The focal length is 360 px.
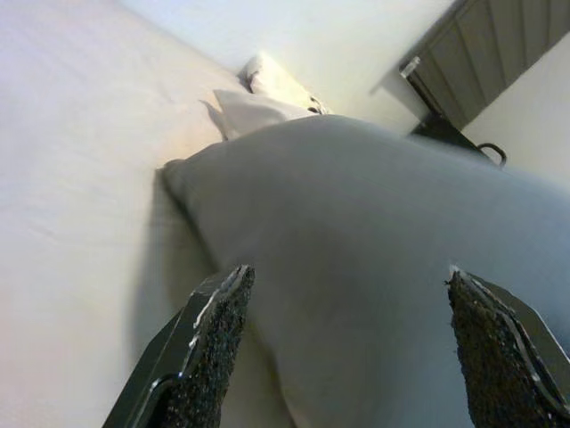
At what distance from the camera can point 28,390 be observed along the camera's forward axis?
190 mm

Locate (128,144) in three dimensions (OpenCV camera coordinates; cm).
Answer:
(-17.4, -7.8, 39.5)

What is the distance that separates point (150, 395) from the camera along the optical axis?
65 mm

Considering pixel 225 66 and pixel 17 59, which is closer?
pixel 17 59

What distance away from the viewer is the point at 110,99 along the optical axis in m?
0.439

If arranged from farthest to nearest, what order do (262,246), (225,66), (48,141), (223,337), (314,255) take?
(225,66)
(48,141)
(262,246)
(314,255)
(223,337)

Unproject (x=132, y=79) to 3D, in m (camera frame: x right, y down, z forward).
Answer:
(-0.225, -0.198, 0.522)

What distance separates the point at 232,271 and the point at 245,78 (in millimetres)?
846

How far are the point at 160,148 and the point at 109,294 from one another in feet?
0.747

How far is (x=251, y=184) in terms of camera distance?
10.94 inches

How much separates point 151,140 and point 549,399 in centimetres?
44.1

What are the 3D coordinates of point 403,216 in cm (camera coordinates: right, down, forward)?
(5.9, 0.0, 18.5)

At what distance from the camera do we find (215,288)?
0.306 ft

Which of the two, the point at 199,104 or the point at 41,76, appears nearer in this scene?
the point at 41,76

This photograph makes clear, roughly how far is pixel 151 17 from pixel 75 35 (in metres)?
0.332

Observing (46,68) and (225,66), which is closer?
(46,68)

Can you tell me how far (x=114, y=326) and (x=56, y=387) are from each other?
5.0 cm

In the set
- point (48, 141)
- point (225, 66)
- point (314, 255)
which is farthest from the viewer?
point (225, 66)

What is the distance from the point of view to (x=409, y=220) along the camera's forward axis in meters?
0.182

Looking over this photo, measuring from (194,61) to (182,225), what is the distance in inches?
22.24

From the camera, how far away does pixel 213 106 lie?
0.671m

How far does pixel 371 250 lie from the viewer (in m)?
0.178

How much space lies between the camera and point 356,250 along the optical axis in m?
0.182
